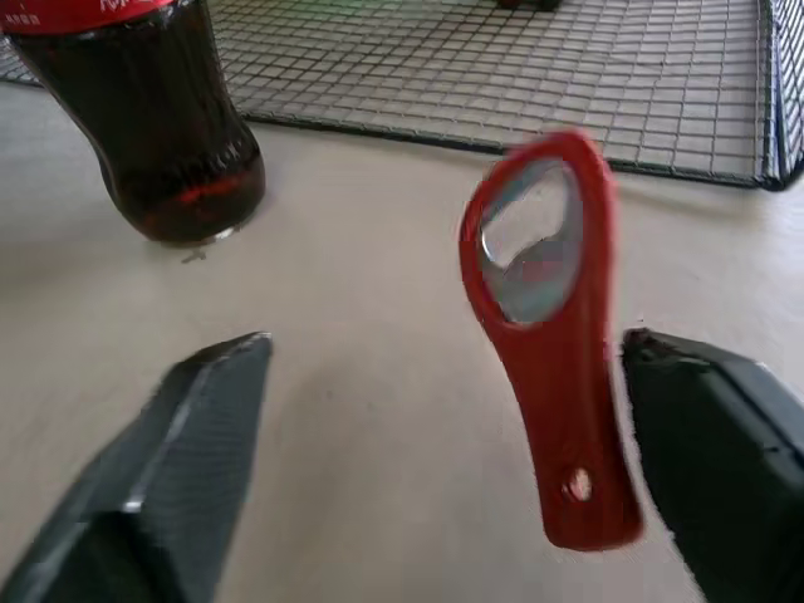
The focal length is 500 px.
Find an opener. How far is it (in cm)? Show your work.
Position in the image: (549, 346)
Edges: (529, 143), (563, 546)
Size in the image = √((563 − 529)² + (546 − 143)²) = 404 px
Physical size ≈ 7.3 cm
Distance from the camera = focal length × physical size / size in the image = 500 × 7.3 / 404 = 9.0 cm
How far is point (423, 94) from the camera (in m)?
0.25
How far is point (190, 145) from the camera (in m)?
0.17
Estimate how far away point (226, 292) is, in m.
0.17
